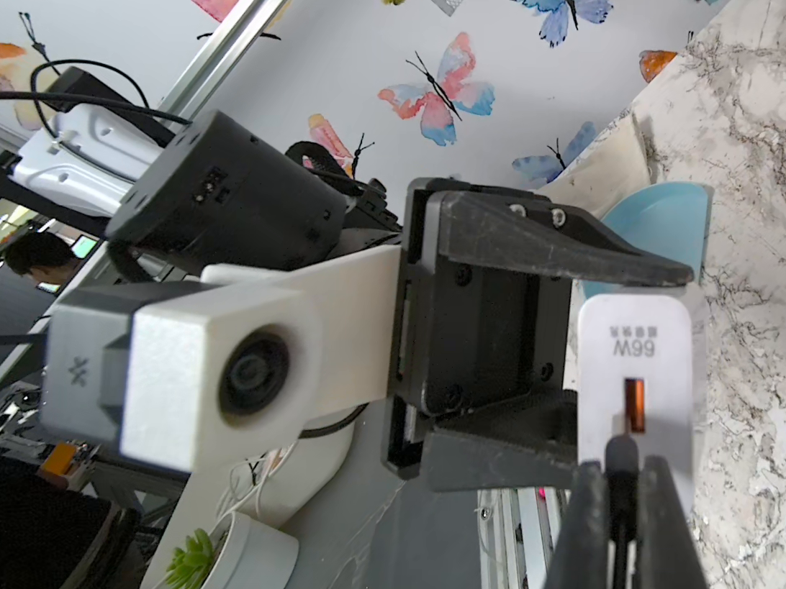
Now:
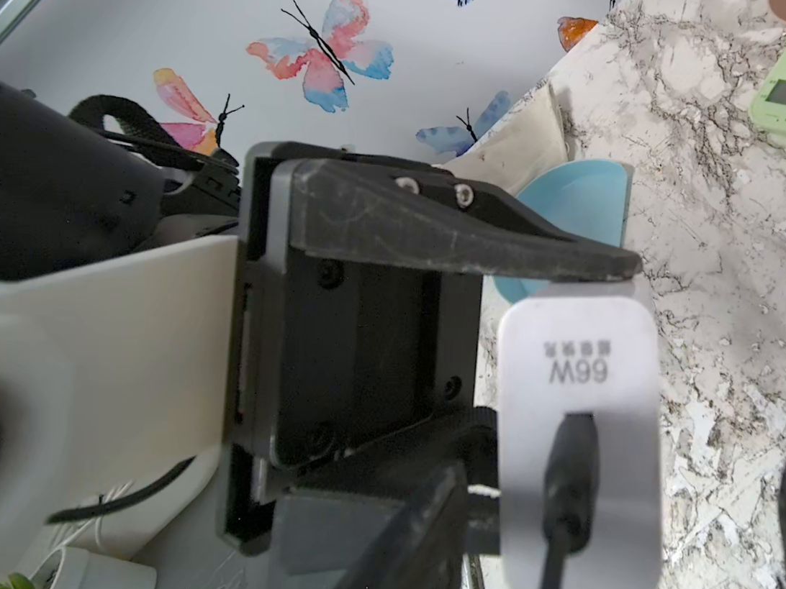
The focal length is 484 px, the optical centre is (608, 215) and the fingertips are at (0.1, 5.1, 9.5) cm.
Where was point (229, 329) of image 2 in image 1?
[394, 313]
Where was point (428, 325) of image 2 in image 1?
[529, 318]
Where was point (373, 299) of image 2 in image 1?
[490, 295]
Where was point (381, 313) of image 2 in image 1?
[496, 307]
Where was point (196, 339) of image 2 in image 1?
[373, 318]
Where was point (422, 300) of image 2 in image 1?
[525, 298]
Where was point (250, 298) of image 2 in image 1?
[409, 291]
